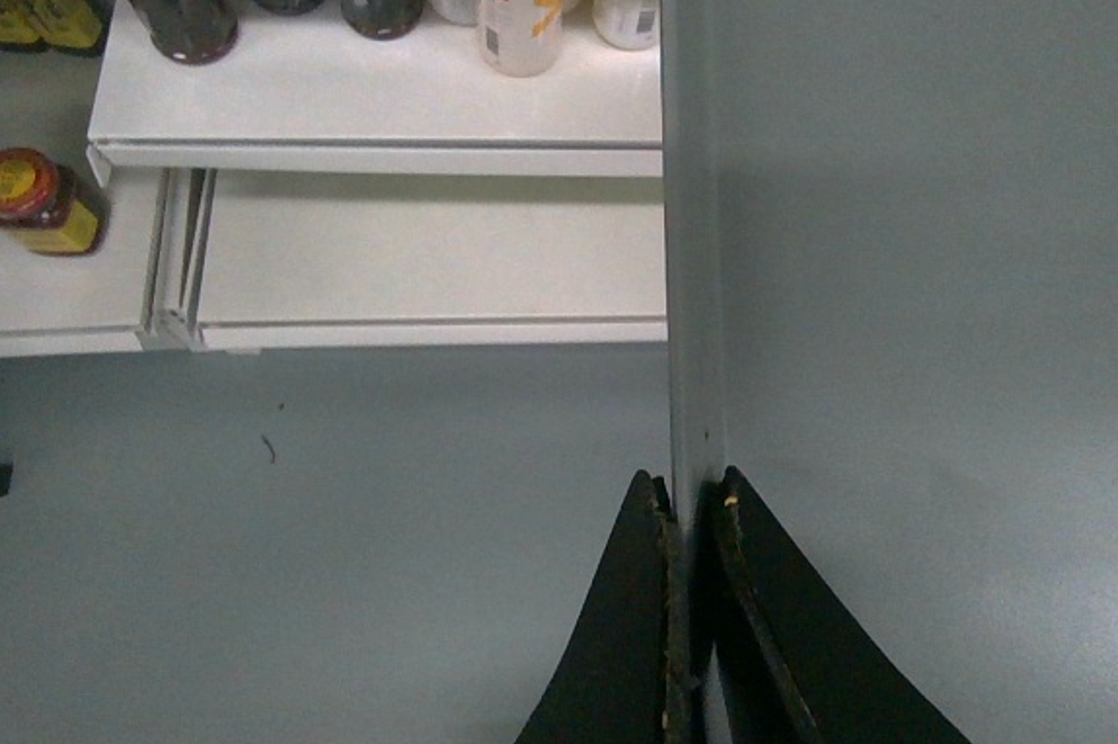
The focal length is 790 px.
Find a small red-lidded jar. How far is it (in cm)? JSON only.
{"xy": [32, 197], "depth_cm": 69.9}
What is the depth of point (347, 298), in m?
0.805
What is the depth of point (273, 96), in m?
0.604
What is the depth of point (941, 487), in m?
0.108
